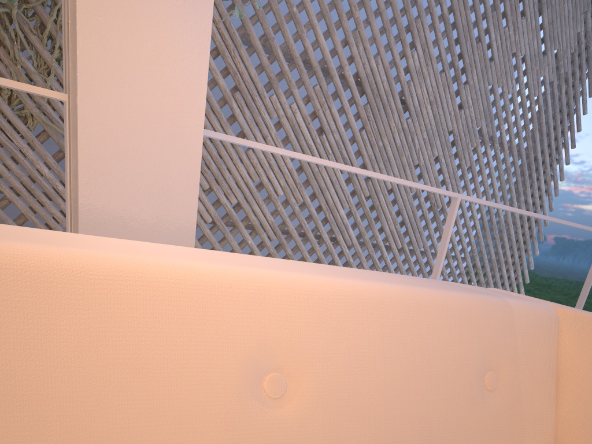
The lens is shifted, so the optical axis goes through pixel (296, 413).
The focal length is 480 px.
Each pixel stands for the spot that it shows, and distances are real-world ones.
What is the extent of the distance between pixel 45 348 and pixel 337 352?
205mm

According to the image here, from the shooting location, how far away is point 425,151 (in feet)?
9.25

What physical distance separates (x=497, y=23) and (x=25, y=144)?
2.69 metres

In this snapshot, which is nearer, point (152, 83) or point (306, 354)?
point (306, 354)

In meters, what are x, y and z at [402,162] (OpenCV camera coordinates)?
(0.62, -1.46, 2.78)

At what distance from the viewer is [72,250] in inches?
11.3

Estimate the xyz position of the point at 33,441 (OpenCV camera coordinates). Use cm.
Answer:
(-15, 2, 28)

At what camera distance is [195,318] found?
1.04 ft

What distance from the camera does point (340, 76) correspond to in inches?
96.6

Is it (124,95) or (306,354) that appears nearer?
(306,354)

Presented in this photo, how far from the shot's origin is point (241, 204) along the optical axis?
91.9 inches

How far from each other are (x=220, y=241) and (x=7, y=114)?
982 millimetres

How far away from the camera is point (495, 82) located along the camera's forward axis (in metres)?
2.91

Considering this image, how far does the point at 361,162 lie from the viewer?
393 cm

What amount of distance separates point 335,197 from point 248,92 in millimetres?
681

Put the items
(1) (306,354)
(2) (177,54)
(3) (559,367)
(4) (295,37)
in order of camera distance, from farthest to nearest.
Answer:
1. (4) (295,37)
2. (2) (177,54)
3. (3) (559,367)
4. (1) (306,354)

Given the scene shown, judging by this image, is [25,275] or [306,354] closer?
[25,275]

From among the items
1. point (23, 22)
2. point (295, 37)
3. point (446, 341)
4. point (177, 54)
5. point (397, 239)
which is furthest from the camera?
point (397, 239)

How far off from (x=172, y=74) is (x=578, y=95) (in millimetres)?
4020

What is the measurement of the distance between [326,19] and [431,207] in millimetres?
1238

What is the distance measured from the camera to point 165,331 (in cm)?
31

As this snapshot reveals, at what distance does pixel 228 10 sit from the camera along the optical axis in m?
2.01

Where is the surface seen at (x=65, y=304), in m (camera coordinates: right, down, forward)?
(-0.14, -0.06, 0.28)
